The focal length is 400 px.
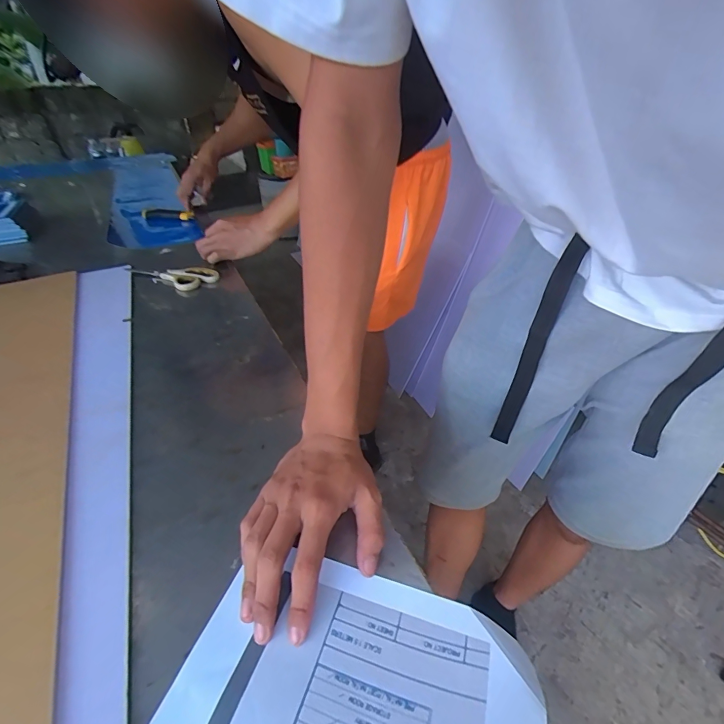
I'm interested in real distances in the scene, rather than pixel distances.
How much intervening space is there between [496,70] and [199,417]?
1.321ft

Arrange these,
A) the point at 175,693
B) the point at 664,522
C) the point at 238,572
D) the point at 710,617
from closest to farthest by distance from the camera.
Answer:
the point at 175,693, the point at 238,572, the point at 664,522, the point at 710,617

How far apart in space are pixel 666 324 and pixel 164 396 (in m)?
0.535

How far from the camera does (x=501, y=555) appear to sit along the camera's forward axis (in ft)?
3.646

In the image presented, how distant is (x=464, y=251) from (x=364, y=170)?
114.8cm

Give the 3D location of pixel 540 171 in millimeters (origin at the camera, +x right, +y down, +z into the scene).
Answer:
(109, -116, 243)

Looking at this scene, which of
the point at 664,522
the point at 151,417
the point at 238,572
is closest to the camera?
the point at 238,572

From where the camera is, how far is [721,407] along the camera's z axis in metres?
0.411

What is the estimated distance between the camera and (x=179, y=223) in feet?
3.201

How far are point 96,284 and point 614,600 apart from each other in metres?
1.328

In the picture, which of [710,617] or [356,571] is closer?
[356,571]

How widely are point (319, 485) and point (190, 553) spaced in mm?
112

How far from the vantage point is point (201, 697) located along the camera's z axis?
9.27 inches

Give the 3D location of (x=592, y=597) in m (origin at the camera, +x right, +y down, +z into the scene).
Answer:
(0.572, 0.585, 0.990)

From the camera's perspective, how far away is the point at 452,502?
2.118 feet

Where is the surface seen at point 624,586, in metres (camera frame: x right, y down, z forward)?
(0.660, 0.565, 1.005)

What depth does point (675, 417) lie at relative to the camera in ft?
1.410

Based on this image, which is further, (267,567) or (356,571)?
(356,571)

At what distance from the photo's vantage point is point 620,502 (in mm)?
530

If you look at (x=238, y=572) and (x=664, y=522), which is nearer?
(x=238, y=572)

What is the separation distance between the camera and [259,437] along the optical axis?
0.407 m

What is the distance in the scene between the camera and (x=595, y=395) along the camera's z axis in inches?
21.02

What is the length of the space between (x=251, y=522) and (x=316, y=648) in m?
0.094
